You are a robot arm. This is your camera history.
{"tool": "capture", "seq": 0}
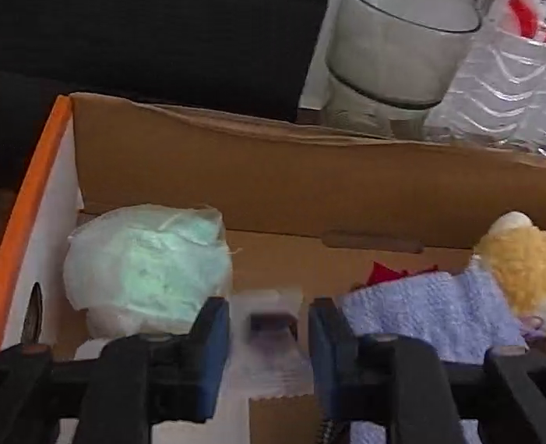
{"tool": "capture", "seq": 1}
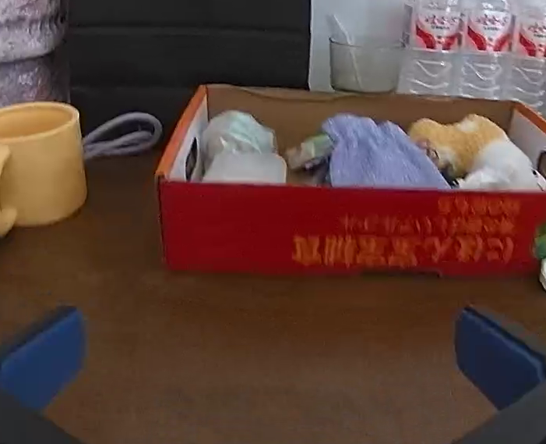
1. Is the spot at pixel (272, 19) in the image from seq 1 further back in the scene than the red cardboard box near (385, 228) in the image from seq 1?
yes
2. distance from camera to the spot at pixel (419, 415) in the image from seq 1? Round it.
29 centimetres
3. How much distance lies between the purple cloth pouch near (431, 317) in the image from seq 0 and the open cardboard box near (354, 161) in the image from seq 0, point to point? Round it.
10 centimetres
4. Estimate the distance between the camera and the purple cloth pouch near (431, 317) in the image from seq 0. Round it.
20 centimetres
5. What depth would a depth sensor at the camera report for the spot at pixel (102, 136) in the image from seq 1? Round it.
58 centimetres
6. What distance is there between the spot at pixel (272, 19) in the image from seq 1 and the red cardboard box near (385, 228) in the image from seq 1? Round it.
28 centimetres
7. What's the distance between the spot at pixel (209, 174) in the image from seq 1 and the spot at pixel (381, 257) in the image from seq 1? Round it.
15 centimetres
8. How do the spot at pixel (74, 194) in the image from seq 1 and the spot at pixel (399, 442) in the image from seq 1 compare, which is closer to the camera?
the spot at pixel (399, 442) in the image from seq 1
